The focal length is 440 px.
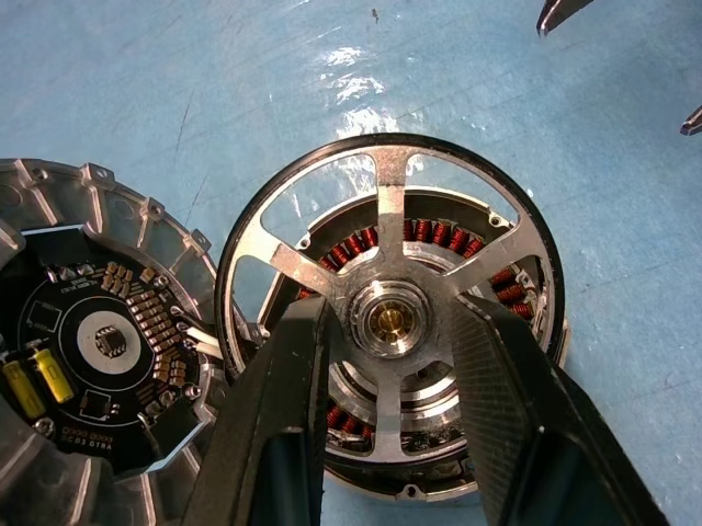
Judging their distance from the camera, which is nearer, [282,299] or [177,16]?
[282,299]

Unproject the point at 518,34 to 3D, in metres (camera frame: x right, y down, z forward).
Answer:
(0.078, -0.109, 0.198)

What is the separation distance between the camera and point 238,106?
9.36 inches

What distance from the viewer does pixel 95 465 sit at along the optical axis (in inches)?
3.16

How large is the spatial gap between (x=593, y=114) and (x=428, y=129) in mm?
67

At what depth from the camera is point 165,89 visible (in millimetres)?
265

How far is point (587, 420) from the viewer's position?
0.06 meters

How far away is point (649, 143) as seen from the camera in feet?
0.53

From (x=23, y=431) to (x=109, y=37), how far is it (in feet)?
1.08

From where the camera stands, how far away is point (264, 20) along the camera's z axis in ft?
0.85

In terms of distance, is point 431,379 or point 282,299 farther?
point 282,299

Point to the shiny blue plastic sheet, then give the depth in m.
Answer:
(351,60), 0.225 m

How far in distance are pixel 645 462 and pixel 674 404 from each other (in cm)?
2.0

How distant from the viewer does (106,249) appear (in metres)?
0.11

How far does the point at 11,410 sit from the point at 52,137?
0.897 ft

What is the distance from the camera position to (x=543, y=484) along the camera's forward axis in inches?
2.56

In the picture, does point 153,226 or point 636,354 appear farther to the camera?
point 636,354

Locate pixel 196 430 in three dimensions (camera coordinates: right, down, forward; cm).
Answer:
(-3.7, 3.9, 10.3)
